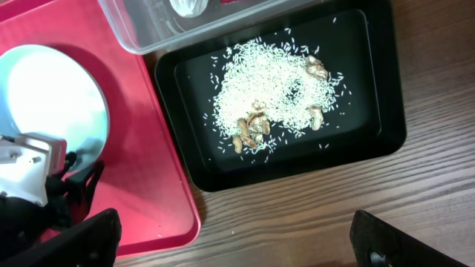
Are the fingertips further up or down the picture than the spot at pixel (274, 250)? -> up
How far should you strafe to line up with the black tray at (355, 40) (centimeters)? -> right 14.4
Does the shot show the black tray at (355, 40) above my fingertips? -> yes
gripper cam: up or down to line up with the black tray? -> up
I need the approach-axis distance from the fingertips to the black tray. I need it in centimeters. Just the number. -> 24.0
